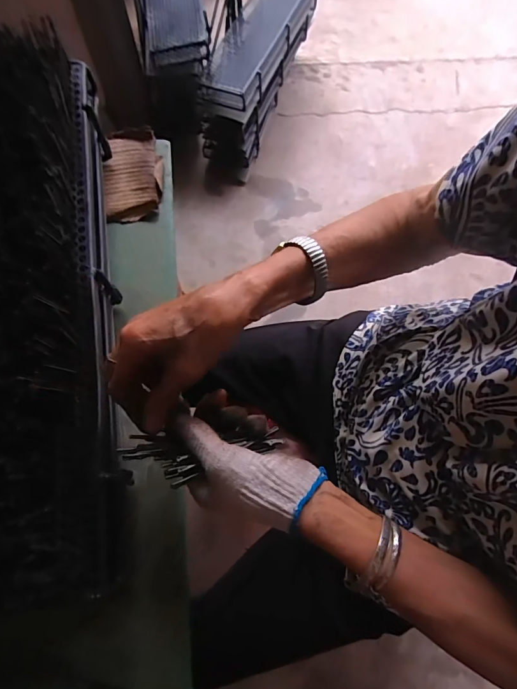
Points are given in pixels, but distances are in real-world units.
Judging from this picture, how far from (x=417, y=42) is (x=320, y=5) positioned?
0.41 m

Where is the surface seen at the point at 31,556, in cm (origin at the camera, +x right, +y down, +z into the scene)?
(-18.0, 16.9, 27.7)

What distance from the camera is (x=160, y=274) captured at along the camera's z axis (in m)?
0.55

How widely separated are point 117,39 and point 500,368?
1.48 m

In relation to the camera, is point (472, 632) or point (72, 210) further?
point (72, 210)

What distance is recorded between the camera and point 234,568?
46.4 centimetres

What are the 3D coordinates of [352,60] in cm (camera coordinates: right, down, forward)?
(36.0, -104.7, 164.2)

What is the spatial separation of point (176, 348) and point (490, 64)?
6.102 ft

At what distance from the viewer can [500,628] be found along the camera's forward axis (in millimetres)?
231

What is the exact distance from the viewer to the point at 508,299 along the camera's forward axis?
9.53 inches

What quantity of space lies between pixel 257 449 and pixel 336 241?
0.19 meters

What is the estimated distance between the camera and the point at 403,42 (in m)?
1.64

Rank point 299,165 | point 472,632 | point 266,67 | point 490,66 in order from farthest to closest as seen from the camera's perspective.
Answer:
1. point 490,66
2. point 299,165
3. point 266,67
4. point 472,632

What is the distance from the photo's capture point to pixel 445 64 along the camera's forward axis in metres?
1.56

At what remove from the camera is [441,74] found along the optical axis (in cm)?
153.7

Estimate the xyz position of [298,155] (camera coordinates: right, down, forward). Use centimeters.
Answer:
(13.7, -61.6, 141.8)

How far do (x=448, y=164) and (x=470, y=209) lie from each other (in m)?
1.33

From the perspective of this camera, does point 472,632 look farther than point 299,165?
No

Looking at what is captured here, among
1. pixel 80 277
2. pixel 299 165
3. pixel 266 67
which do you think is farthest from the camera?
pixel 299 165

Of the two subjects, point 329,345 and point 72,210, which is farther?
point 329,345

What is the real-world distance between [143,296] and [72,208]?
13.9 cm

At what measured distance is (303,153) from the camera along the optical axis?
142.2 cm

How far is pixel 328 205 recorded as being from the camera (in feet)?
4.38
